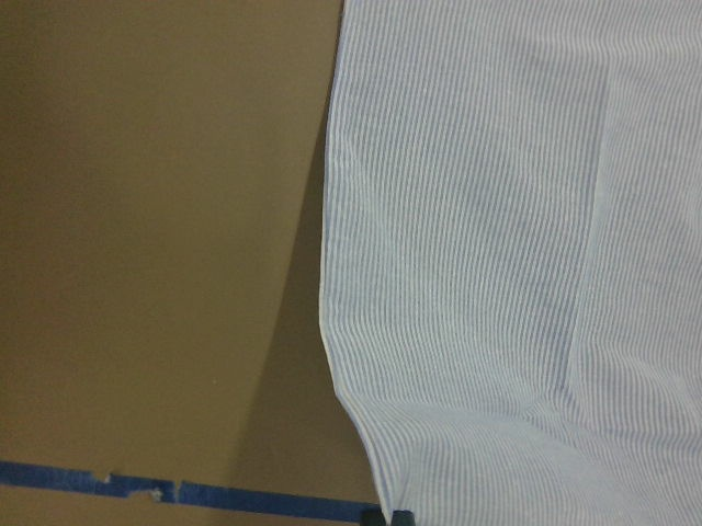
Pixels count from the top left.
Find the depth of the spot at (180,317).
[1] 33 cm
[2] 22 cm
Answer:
2
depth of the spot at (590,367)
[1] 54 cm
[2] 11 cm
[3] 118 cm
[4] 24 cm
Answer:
4
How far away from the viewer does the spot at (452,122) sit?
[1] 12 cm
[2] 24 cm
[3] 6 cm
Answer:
2
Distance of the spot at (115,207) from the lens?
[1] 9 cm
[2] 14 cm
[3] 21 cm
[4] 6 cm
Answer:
3
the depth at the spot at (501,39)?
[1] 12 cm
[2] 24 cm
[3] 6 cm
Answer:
2
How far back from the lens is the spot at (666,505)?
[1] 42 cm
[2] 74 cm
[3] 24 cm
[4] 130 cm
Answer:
3
